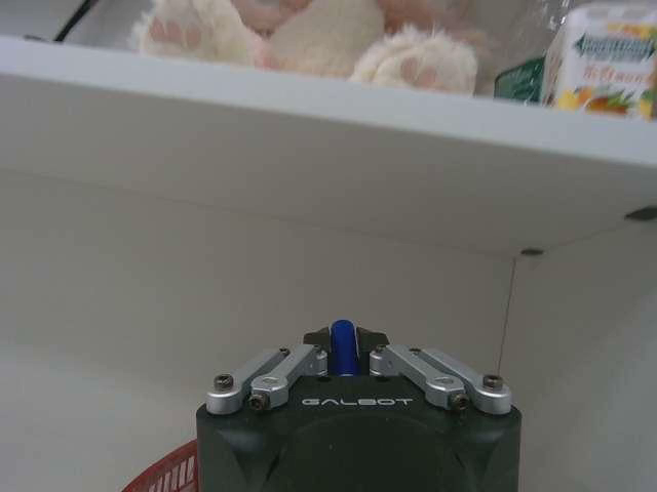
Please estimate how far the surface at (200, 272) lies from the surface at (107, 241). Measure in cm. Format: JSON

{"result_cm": 10.5}

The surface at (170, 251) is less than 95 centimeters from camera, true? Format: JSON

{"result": true}

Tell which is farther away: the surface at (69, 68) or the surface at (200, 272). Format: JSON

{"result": "surface at (200, 272)"}

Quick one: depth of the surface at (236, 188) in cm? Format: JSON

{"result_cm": 30.6}

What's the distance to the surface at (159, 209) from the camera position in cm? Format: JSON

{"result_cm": 40.7}

